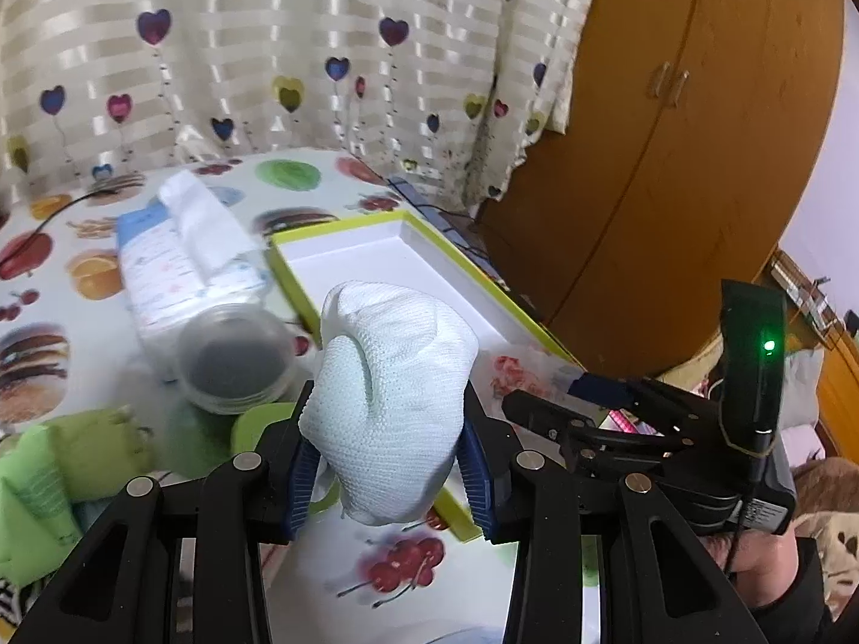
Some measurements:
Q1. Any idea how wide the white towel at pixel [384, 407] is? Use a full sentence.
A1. Side to side, the width of the white towel at pixel [384, 407] is about 0.041 m.

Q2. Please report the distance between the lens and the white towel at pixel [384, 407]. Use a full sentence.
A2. The white towel at pixel [384, 407] has a depth from the camera of 0.090 m.

